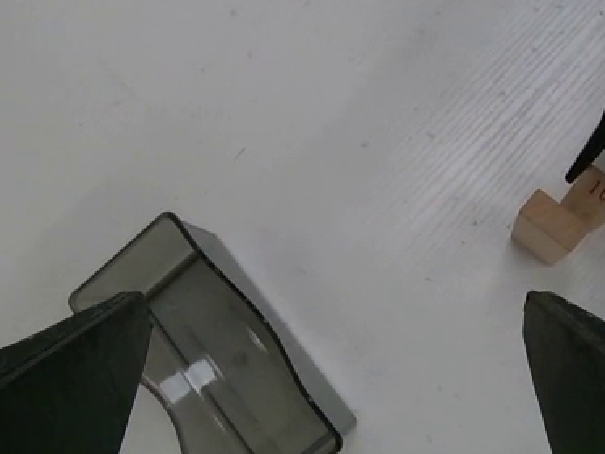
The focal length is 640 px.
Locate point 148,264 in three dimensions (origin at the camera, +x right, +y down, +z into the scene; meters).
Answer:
(-0.091, 0.022, 0.384)

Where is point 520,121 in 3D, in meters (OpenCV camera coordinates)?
(0.131, -0.063, 0.372)

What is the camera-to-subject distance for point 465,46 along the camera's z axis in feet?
1.272

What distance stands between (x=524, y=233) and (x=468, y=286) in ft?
0.204

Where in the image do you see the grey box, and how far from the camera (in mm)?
(222, 406), 399 mm

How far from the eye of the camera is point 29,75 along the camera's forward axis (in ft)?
1.541

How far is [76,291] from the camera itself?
364mm

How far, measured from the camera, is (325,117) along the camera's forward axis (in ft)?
1.333

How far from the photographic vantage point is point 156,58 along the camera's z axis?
44.5cm

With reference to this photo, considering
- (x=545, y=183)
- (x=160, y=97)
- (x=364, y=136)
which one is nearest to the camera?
(x=545, y=183)

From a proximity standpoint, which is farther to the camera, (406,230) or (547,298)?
(406,230)

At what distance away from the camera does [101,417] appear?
129 millimetres

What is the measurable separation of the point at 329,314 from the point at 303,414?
6.3cm

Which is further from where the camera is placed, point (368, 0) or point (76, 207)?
point (76, 207)

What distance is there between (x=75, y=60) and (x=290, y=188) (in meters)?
0.187

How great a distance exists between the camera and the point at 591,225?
11.50 inches

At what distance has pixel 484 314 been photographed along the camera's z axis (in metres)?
0.363

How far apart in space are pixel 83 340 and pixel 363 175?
290 mm
